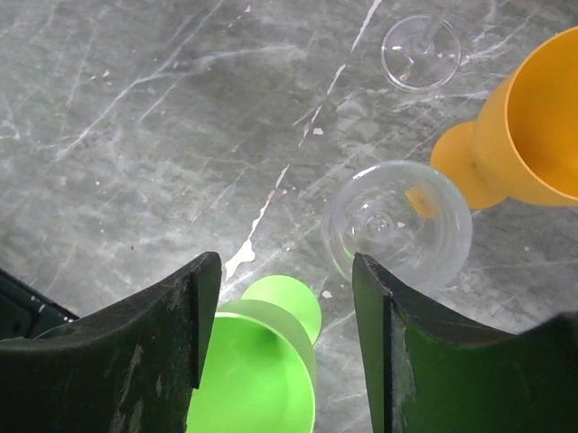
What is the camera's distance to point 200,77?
0.355 metres

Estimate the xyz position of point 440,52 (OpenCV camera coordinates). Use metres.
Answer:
(0.130, -0.141, 0.330)

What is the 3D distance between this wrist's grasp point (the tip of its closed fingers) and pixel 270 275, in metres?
0.200

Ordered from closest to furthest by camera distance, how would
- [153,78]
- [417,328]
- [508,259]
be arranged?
[417,328] < [508,259] < [153,78]

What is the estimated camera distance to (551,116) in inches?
8.99

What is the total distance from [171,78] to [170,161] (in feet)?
0.252

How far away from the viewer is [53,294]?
1.219 ft

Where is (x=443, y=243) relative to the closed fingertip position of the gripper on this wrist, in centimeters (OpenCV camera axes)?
(6.7, -0.7, 1.4)

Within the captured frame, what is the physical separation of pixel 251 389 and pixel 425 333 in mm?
167

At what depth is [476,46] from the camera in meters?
0.327

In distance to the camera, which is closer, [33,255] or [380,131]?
[380,131]

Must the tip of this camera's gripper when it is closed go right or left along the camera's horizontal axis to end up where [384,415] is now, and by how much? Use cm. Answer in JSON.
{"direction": "right", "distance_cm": 2.4}

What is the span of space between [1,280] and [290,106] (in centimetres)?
31.5

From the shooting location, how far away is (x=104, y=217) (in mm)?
366

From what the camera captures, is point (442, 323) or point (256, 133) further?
point (256, 133)

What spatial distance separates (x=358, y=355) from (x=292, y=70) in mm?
256

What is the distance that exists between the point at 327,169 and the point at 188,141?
0.128 metres

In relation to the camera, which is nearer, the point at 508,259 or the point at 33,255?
the point at 508,259

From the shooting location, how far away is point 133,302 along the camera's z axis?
0.096m

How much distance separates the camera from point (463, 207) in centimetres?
15.6

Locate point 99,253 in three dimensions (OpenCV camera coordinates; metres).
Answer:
(-0.175, 0.035, 0.366)

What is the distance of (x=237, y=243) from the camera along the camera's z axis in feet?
1.149

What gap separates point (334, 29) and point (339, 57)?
0.025m

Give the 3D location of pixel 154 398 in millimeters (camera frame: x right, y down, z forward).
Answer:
(-29, 39, 85)

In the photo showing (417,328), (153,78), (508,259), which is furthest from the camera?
(153,78)

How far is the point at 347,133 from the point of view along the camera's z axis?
339mm

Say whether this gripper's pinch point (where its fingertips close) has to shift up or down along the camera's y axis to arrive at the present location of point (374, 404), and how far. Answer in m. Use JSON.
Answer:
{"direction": "down", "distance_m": 0.035}
